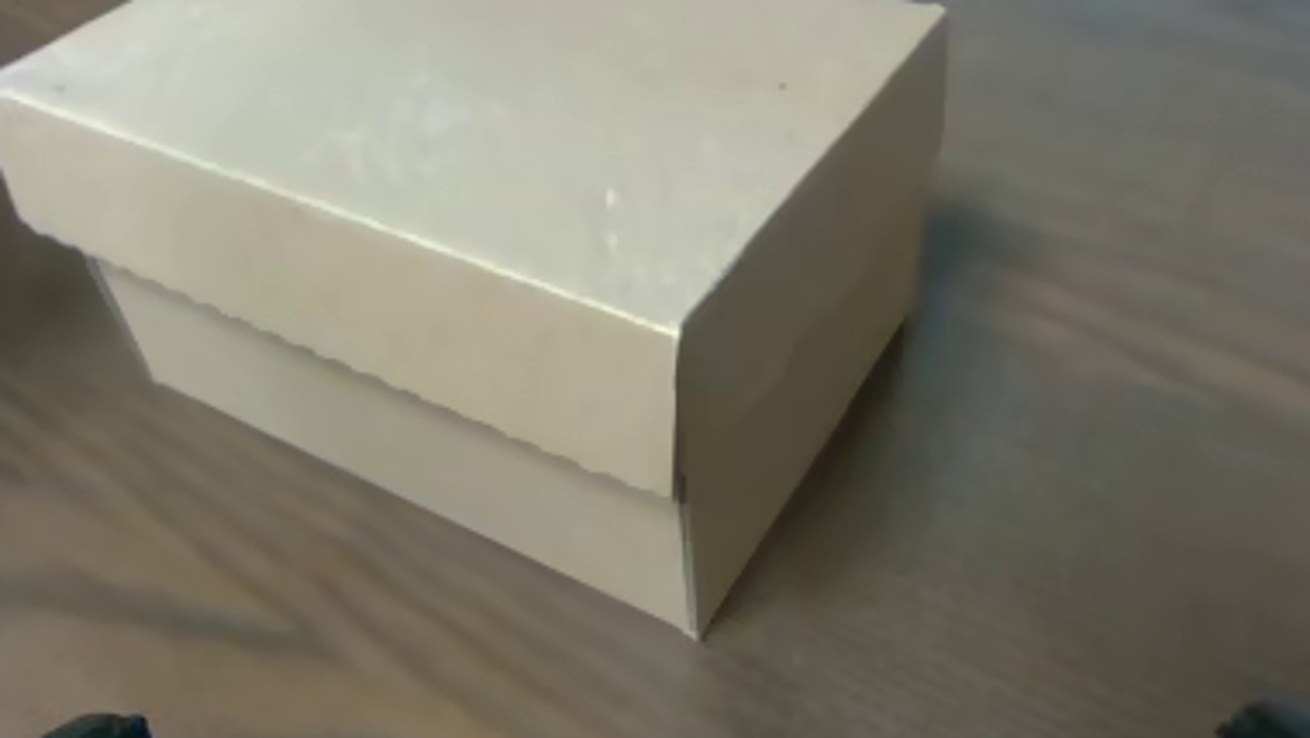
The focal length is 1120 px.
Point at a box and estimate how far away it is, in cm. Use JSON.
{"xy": [480, 177], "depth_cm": 22.5}
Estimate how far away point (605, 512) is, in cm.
24.7
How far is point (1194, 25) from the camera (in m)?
0.458
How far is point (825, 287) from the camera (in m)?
0.254
